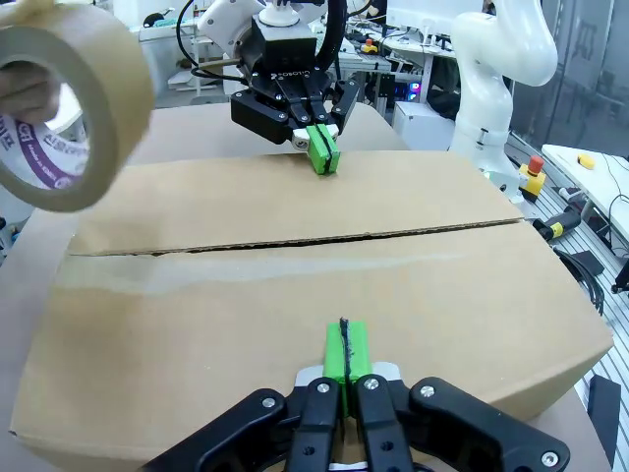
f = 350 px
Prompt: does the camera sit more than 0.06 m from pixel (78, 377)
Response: yes

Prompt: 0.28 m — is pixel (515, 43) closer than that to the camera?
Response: no

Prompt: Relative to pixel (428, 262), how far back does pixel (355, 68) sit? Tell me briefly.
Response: Pixel (355, 68) is farther from the camera than pixel (428, 262) by 1.64 m.

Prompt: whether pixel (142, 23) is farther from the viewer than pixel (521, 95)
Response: no

